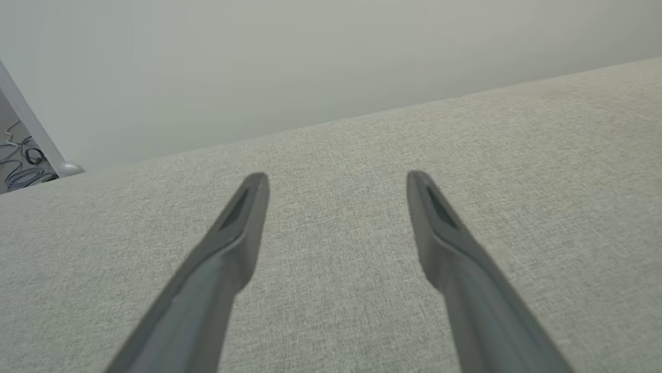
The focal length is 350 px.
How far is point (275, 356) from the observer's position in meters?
0.171

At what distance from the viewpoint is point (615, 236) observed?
0.647ft

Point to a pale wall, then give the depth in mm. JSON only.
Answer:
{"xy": [324, 22], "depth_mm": 505}

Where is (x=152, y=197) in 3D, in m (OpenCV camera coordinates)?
(-0.149, 0.009, 0.287)

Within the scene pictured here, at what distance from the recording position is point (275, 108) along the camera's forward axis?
585 mm

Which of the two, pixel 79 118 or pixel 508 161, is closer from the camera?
pixel 508 161

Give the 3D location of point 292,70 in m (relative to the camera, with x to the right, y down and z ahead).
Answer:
(-0.062, -0.188, 0.546)

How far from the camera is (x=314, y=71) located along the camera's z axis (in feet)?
1.808

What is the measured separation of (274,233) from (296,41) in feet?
1.251

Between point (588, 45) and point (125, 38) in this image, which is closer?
point (125, 38)

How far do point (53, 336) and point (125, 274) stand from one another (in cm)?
4.8

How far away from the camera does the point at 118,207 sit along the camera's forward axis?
0.283 m

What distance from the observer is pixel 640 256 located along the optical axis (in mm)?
186

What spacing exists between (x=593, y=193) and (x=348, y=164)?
0.557 ft

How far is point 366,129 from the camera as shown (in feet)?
1.128

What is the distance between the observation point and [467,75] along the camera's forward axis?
58.2 centimetres

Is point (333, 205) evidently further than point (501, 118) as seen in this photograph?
No

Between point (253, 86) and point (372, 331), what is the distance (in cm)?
47.2
